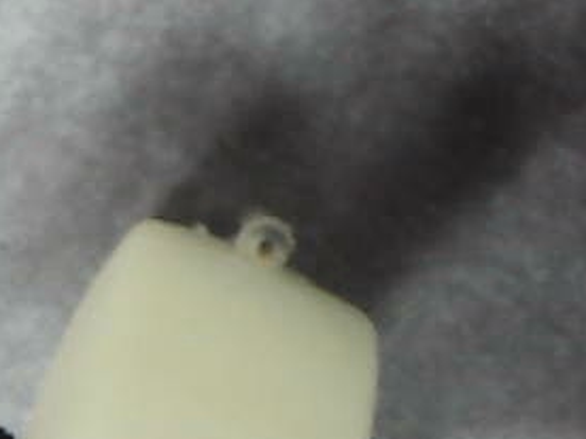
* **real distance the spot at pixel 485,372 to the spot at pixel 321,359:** 0.04 m
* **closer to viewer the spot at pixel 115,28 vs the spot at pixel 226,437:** the spot at pixel 226,437
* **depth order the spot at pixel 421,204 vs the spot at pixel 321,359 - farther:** the spot at pixel 421,204
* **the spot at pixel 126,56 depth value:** 0.11 m
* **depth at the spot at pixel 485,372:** 0.13 m
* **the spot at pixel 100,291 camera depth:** 0.10 m
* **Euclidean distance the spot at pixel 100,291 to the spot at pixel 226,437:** 0.02 m
